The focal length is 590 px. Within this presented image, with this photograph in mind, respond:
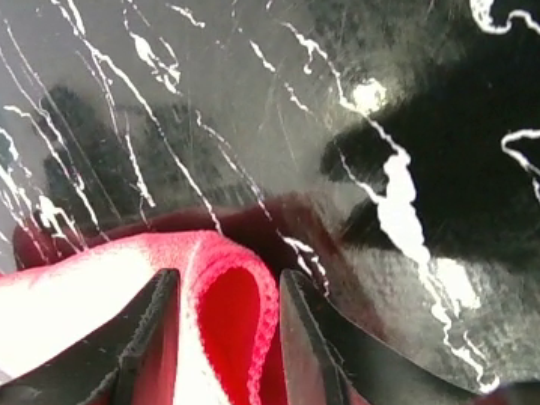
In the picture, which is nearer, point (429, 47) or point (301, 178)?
point (429, 47)

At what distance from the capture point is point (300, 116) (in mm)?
139

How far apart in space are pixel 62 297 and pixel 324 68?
0.168m

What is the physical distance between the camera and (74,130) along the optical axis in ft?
0.704

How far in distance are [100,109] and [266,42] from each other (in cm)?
8.4

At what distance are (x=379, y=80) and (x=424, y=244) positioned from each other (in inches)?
1.53

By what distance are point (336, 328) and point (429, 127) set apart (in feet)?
0.146

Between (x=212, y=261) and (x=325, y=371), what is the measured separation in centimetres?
8.5

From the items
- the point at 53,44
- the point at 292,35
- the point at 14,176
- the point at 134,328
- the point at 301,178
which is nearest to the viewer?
the point at 134,328

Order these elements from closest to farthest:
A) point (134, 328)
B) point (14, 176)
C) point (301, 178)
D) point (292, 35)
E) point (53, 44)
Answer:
1. point (134, 328)
2. point (292, 35)
3. point (301, 178)
4. point (53, 44)
5. point (14, 176)

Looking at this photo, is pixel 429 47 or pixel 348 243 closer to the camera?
pixel 429 47

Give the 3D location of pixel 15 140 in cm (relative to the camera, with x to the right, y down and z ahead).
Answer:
(-11.3, -2.8, 25.6)

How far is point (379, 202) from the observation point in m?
0.136

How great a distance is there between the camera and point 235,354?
0.555 ft

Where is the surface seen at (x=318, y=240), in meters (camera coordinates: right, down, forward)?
(0.013, 0.010, 0.157)

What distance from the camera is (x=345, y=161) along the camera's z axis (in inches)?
5.40

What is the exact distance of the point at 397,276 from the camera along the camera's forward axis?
145 mm

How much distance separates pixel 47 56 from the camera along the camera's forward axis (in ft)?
0.659

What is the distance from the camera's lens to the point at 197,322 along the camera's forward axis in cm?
16.4

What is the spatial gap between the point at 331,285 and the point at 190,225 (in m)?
0.057

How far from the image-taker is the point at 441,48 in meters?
0.108

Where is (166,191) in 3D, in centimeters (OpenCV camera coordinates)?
(-3.5, -0.4, 19.4)

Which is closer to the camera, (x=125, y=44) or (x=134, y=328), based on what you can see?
(x=134, y=328)
